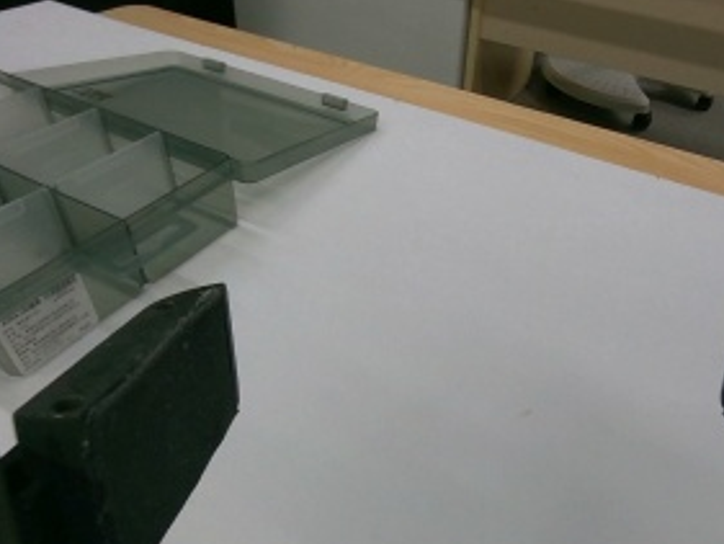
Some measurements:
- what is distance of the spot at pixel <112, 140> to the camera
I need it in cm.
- Estimated at 33.4 centimetres.
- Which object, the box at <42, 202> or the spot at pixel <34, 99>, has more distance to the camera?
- Probably the spot at pixel <34, 99>.
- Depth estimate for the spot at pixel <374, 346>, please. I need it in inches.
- 9.6 inches from the camera.
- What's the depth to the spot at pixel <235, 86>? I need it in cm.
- Roughly 43.9 centimetres from the viewpoint.
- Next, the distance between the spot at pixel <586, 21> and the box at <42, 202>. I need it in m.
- Just about 1.262 metres.
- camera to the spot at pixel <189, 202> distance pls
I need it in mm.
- 269 millimetres, roughly.
